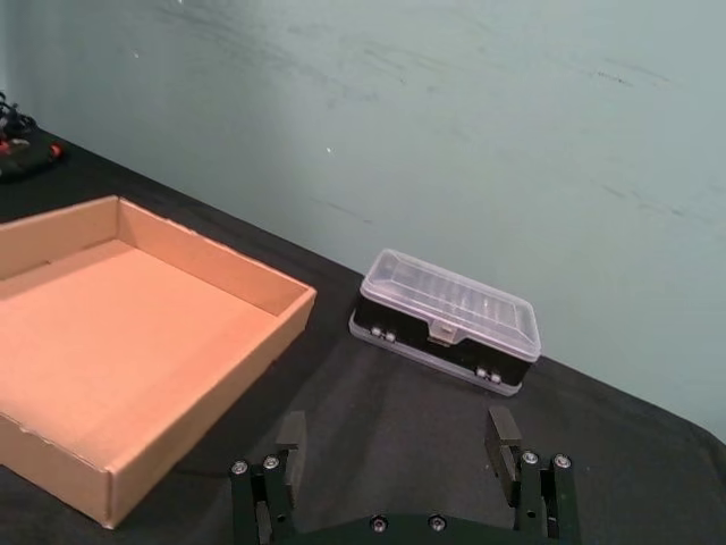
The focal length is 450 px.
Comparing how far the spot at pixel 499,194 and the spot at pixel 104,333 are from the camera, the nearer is the spot at pixel 104,333.
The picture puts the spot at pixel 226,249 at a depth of 0.37 m.
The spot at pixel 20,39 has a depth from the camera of 0.89 m.
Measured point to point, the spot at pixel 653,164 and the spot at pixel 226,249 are 0.56 m apart.
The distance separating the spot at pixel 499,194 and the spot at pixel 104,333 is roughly 0.55 m.
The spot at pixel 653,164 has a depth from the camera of 0.59 m.
